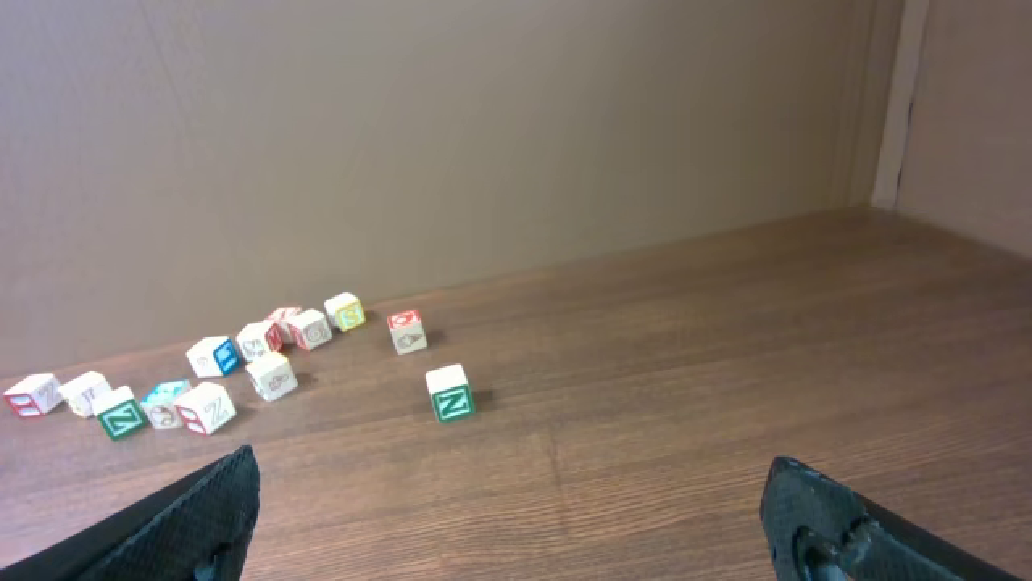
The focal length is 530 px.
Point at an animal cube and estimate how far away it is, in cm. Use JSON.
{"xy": [445, 380], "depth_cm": 40.7}
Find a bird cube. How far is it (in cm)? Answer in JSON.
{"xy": [205, 409], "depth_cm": 43.5}
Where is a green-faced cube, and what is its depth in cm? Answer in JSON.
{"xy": [116, 409], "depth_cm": 45.5}
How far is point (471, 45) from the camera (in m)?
0.53
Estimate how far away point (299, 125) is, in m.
0.54
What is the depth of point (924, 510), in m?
0.28
